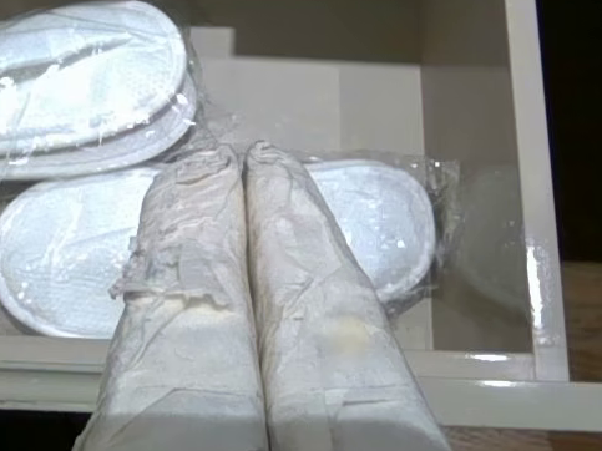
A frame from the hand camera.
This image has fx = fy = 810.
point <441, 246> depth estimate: 477mm
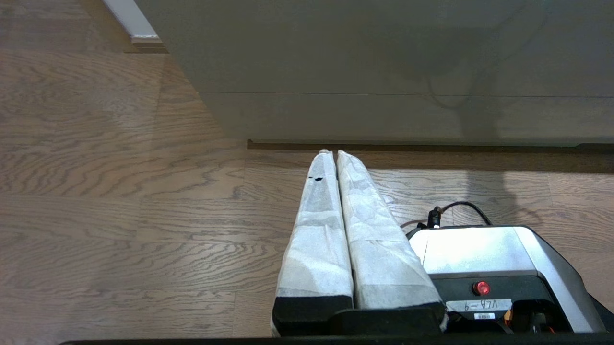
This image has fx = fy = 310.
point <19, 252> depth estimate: 928mm
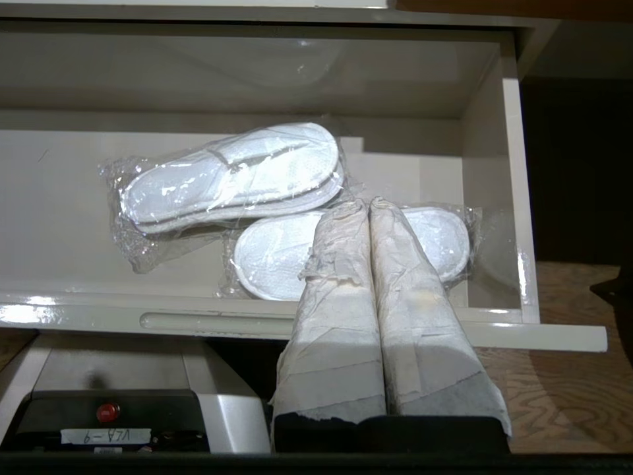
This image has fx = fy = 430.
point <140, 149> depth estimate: 555mm
